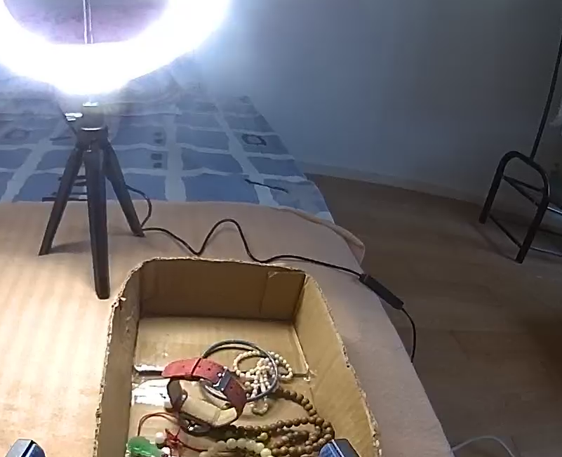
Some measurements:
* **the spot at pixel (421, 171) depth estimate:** 195.7 cm.
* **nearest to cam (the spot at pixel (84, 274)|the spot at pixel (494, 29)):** The spot at pixel (84, 274).
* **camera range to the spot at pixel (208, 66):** 158.6 cm.
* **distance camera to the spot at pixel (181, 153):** 88.0 cm.
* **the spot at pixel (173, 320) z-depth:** 39.5 cm.
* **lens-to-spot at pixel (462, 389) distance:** 87.8 cm.
